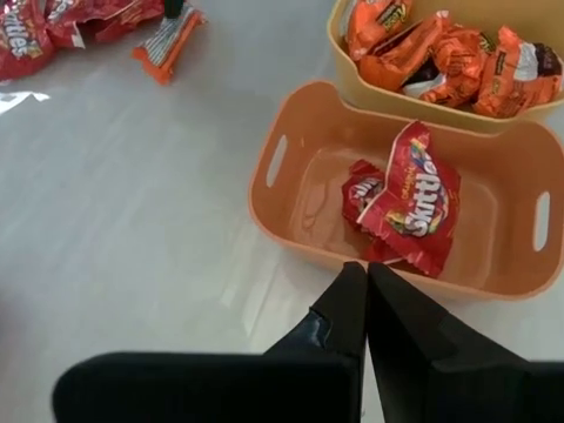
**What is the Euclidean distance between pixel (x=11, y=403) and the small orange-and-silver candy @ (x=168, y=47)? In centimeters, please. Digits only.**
26.6

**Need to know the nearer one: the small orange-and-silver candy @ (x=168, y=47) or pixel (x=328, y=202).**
pixel (x=328, y=202)

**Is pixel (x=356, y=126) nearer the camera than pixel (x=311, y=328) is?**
nope

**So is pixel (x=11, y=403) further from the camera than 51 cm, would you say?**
nope

